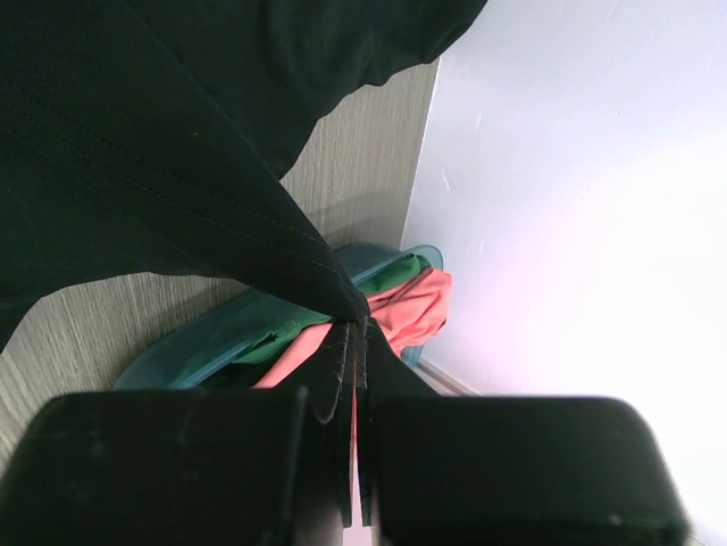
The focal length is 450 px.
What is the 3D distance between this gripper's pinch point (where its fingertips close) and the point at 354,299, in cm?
0.9

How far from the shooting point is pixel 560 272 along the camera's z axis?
0.433 metres

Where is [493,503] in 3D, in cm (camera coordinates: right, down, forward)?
(0.9, 1.6, 3.0)

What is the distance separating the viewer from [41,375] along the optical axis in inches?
10.40

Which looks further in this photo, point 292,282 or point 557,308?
point 557,308

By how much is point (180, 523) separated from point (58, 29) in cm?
20.7

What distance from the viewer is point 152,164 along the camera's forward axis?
179mm

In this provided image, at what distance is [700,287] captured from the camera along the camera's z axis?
1.171ft

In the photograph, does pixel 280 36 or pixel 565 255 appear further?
pixel 565 255

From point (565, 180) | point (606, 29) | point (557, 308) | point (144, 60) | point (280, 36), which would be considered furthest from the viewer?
point (557, 308)

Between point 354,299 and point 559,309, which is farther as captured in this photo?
point 559,309

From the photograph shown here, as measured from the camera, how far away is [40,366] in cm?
26.1

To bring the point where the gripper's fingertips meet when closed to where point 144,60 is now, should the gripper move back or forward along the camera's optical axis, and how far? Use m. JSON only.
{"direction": "forward", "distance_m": 0.030}

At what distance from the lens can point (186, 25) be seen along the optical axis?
0.231 meters

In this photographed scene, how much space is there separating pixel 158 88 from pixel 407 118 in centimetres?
29.8

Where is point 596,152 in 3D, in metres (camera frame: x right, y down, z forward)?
(0.197, -0.101, 0.375)

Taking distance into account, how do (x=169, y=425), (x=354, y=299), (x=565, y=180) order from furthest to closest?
(x=565, y=180) → (x=354, y=299) → (x=169, y=425)

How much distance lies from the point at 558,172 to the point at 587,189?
30 millimetres

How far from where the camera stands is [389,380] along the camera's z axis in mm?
90

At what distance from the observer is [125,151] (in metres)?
0.180

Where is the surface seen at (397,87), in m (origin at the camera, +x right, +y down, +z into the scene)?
(0.029, -0.168, 0.403)

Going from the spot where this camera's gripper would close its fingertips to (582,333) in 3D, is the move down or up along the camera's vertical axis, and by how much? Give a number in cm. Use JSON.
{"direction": "down", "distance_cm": 4.3}

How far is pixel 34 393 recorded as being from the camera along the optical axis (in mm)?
266

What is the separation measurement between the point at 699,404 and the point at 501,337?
0.187 meters

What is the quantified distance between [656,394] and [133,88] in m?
0.470

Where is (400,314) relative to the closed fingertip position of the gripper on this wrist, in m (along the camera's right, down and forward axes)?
(0.032, 0.017, 0.221)

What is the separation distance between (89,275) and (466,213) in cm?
36.2
